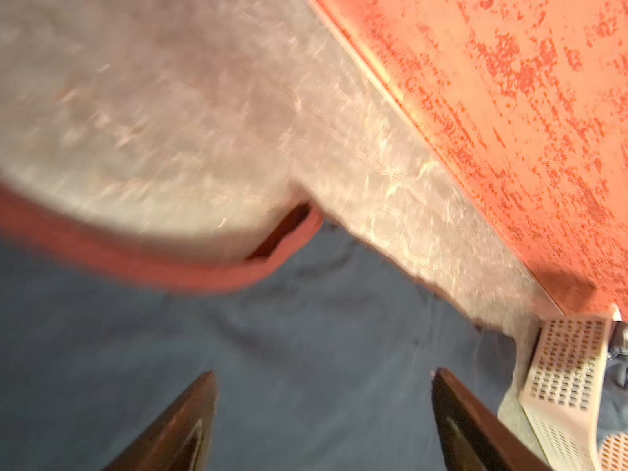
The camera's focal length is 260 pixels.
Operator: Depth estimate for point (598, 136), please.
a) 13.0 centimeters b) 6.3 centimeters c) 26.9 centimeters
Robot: c
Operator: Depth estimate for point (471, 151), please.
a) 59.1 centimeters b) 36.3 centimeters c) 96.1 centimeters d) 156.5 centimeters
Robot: b
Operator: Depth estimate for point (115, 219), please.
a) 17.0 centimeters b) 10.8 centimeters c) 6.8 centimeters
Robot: a
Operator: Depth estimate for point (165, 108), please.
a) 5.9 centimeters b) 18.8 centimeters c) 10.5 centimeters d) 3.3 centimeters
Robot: b
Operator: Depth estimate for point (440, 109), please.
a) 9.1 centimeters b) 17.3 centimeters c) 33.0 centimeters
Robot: c
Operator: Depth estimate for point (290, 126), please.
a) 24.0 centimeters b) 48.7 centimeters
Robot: a
